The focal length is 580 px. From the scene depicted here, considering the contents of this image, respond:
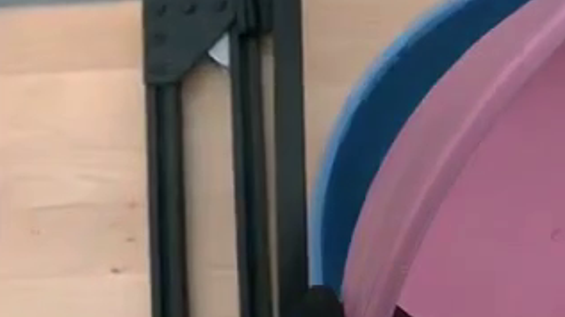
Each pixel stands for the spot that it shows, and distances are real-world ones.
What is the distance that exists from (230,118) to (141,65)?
0.247 ft

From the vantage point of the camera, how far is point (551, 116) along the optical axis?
0.12m

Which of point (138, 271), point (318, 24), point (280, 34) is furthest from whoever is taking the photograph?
point (138, 271)

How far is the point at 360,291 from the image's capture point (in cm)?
8.7

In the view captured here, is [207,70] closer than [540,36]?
No

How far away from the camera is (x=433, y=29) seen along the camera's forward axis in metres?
0.17

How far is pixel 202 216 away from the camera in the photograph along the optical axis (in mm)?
378

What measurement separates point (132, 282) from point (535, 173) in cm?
29.3

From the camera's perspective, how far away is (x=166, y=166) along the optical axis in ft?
1.25

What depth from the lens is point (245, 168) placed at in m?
0.37

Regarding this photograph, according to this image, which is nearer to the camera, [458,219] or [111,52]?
[458,219]

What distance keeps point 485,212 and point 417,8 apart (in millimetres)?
141

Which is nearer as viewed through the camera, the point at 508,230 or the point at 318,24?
the point at 508,230

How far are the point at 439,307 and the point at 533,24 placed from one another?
0.07m

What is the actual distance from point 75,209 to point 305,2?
223mm

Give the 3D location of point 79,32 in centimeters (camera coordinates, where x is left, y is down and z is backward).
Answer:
(13.9, -8.5, -40.9)

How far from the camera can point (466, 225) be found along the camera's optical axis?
121mm

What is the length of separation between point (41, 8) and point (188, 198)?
0.563ft

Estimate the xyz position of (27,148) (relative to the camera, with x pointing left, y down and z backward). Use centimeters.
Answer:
(17.1, -0.6, -39.4)

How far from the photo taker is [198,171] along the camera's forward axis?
1.268ft

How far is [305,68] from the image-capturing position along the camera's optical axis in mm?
240

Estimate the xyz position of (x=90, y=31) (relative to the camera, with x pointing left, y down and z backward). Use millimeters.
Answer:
(132, -87, -409)

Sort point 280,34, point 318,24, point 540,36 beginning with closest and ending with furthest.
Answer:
1. point 540,36
2. point 280,34
3. point 318,24
